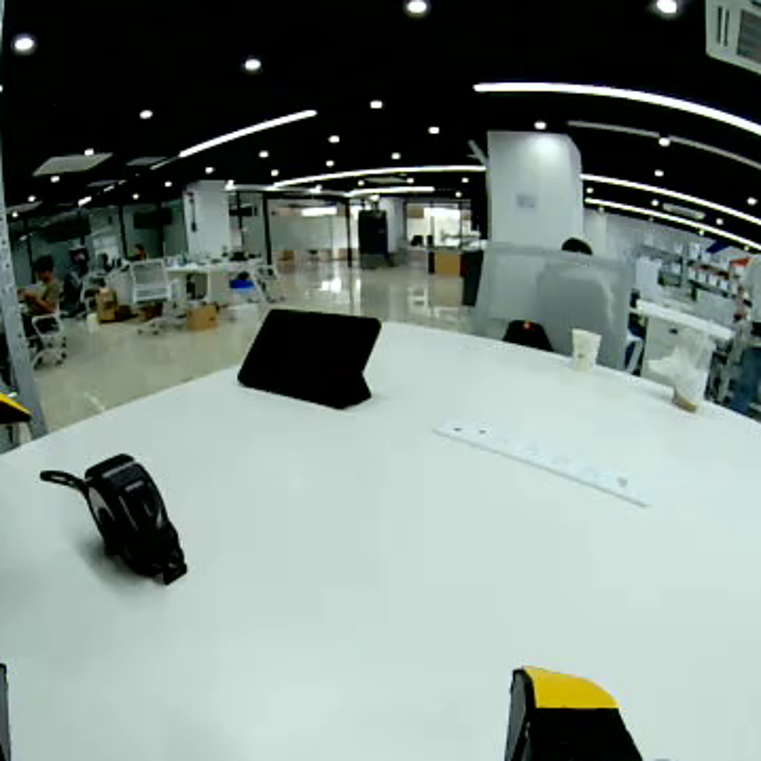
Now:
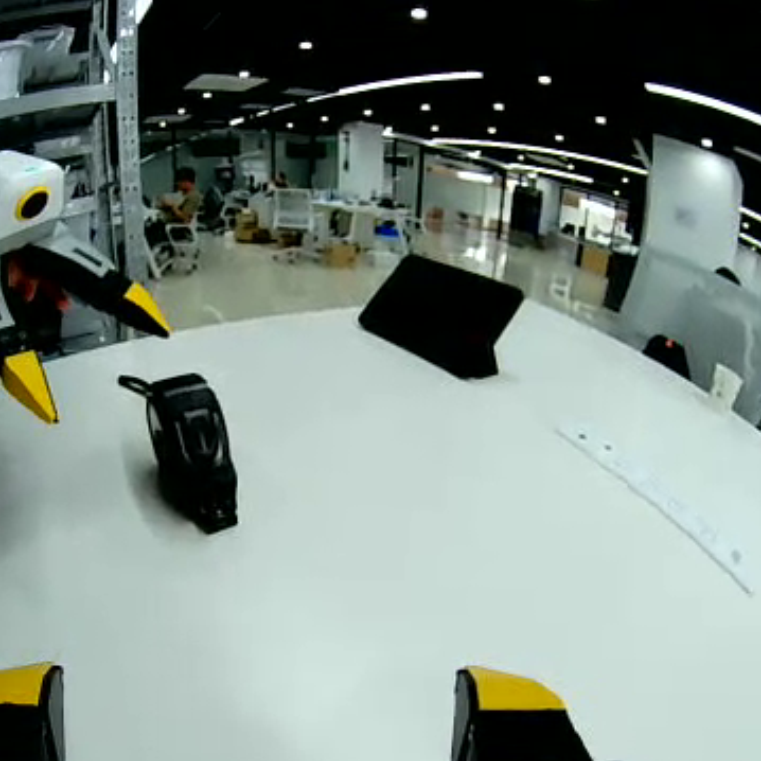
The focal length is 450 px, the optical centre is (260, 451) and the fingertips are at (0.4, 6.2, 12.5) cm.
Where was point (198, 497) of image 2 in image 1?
[149, 555]
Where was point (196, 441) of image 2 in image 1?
[140, 509]
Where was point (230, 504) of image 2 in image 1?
[178, 556]
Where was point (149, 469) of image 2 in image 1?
[95, 543]
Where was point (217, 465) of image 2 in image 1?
[159, 526]
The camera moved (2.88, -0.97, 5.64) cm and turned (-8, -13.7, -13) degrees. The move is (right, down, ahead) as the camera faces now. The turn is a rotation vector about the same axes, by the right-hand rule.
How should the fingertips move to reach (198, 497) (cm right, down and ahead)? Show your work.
Same point in image 1: (149, 555)
Lens distortion: too large to triangulate
Depth by eye ≈ 30.5 cm
Right of the camera = (x - centre x) × depth / focal length = (198 - 260) × 30.5 / 450 = -4.2 cm
Down from the camera = (y - centre y) × depth / focal length = (497 - 451) × 30.5 / 450 = 3.1 cm
Offset = (right, down, depth) - fingertips = (-4.2, 3.1, 30.5) - (0.4, 6.2, 12.5) = (-4.6, -3.1, 18.0) cm
Is that point where the fingertips would close? no
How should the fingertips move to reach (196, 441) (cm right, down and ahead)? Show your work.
Same point in image 1: (140, 509)
Lens distortion: too large to triangulate
Depth by eye ≈ 29.6 cm
Right of the camera = (x - centre x) × depth / focal length = (196 - 260) × 29.6 / 450 = -4.2 cm
Down from the camera = (y - centre y) × depth / focal length = (441 - 451) × 29.6 / 450 = -0.7 cm
Offset = (right, down, depth) - fingertips = (-4.2, -0.7, 29.6) - (0.4, 6.2, 12.5) = (-4.6, -6.9, 17.1) cm
Is that point where the fingertips would close? no
